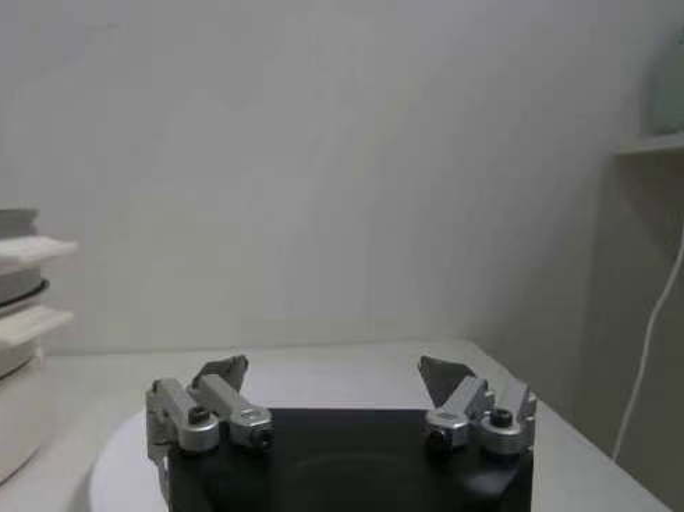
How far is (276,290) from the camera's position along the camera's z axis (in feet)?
2.20

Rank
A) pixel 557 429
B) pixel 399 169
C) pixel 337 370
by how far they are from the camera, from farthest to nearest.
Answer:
1. pixel 399 169
2. pixel 337 370
3. pixel 557 429

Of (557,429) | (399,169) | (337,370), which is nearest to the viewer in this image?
(557,429)

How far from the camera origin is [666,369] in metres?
0.77

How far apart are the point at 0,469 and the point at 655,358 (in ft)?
2.92

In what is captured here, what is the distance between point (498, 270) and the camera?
0.71 meters

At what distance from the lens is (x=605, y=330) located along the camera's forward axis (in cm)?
74.6

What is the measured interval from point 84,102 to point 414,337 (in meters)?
0.58

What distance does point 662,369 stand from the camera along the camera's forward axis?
76.9cm

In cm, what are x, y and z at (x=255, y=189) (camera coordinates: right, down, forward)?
(-12.4, -9.4, 64.6)

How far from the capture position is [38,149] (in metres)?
0.60

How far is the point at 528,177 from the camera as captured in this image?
0.69m

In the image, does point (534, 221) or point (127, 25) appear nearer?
point (127, 25)

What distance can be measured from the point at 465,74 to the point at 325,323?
1.355 feet

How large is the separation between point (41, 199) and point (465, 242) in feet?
2.03

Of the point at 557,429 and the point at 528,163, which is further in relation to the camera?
the point at 528,163

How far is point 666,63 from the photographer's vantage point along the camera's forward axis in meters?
0.69

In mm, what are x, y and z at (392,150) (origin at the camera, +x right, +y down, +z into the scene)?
(71, -151, 663)

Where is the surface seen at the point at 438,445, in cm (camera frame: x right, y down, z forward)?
(2.9, 5.9, 14.2)

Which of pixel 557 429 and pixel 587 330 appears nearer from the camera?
pixel 557 429

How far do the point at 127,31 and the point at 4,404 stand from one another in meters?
0.49

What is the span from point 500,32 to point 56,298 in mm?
744

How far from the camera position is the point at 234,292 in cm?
66.5
